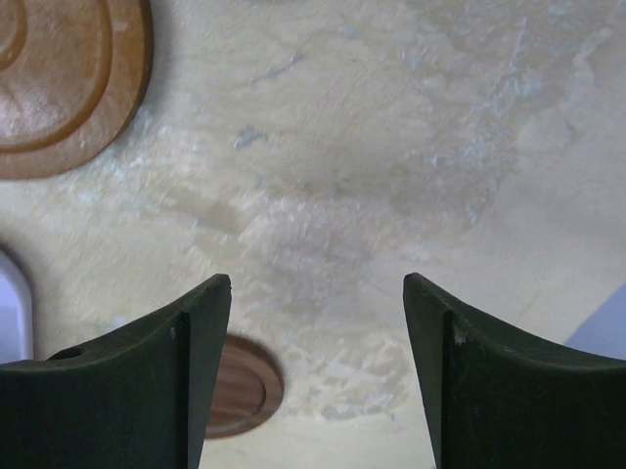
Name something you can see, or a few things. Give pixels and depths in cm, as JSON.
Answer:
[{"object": "orange-brown coaster", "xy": [60, 78], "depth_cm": 12.3}, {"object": "dark coaster", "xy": [245, 386], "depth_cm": 21.6}]

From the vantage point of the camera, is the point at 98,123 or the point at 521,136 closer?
the point at 98,123

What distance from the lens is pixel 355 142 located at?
0.152 meters

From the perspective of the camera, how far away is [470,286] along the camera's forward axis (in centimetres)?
20.1

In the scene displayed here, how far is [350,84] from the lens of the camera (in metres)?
0.140

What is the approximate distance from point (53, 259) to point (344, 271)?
131mm

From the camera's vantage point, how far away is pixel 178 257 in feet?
0.567

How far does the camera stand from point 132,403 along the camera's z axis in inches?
2.87

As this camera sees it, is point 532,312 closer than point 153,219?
No

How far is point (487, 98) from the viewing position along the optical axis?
0.485ft

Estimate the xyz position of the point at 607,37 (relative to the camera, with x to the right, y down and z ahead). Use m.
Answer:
(0.106, -0.075, 0.140)

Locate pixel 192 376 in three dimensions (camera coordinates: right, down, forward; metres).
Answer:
(-0.035, 0.038, 0.106)

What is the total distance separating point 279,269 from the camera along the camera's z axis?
0.182m

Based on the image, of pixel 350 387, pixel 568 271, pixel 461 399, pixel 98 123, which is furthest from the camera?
pixel 350 387

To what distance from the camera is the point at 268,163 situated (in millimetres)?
154

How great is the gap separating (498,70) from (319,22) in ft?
0.228

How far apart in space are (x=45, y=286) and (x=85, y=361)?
13.6cm

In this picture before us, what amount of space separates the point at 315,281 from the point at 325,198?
1.78 inches
